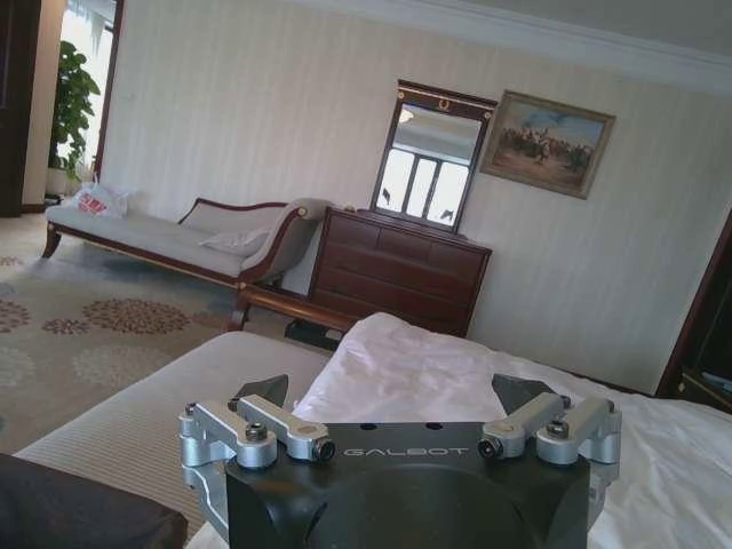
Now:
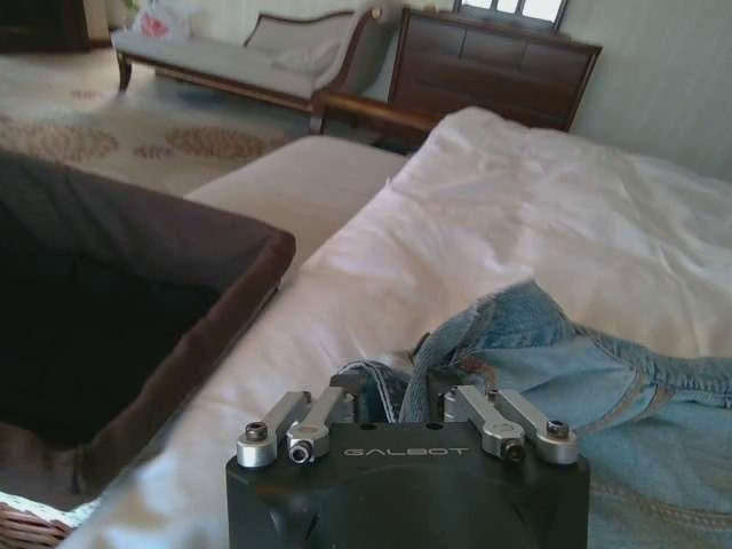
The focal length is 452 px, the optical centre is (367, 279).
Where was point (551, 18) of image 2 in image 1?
[451, 223]
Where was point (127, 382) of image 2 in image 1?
out of view
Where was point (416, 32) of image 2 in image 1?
[337, 228]
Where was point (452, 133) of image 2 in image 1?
[358, 347]
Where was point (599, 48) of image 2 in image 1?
[491, 250]
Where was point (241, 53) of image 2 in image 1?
[174, 232]
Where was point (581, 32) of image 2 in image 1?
[476, 234]
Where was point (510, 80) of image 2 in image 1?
[419, 271]
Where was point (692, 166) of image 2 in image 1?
[578, 346]
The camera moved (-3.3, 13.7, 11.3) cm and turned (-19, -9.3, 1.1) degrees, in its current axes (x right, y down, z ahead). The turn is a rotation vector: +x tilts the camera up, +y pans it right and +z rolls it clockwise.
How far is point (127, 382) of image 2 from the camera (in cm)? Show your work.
Same point in image 1: out of view, so can't triangulate
Estimated depth ≈ 50.1 cm
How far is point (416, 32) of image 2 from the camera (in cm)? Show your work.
Same point in image 1: (337, 228)
Lens distortion: small
Corrected for the turn = (337, 228) rotated by (19, 9.3, -1.1) degrees = (409, 63)
Shift in y = 63 - 32 = 31 px
Pixels from centre = 63 - 279 = -216 px
Depth = (focal length * move down - pixels from centre * move ahead) / shift = (452 * 13.7 - (-216) * 11.3) / 31 = (6192.4 - (-2440.8)) / 31 = 8633.2 / 31 = 278.5 cm
